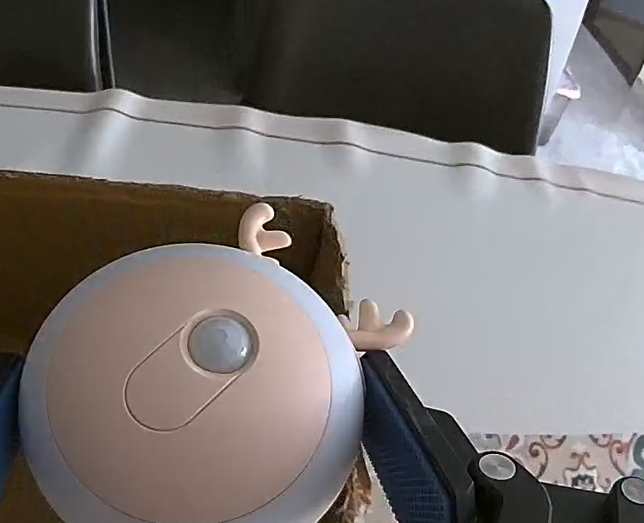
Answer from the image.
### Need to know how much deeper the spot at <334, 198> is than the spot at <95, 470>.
~13.9 inches

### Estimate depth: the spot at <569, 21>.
~48.1 inches

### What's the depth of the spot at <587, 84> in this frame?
~92.5 inches

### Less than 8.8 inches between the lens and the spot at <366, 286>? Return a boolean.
False

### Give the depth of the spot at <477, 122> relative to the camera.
~25.5 inches

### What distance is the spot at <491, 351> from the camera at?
~14.4 inches

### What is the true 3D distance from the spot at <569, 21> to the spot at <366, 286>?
~49.0 inches

